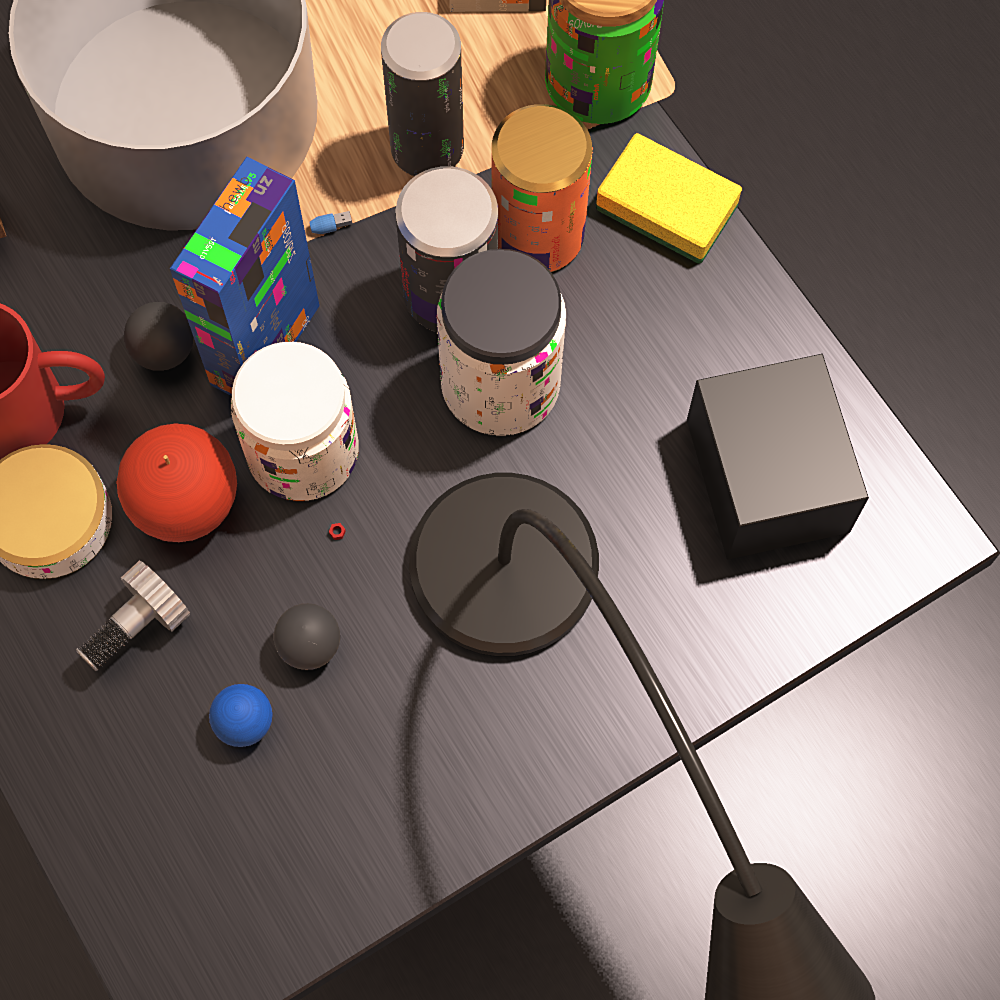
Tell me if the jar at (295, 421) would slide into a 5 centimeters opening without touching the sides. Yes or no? No.
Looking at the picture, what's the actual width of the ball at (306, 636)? 4.2 centimeters.
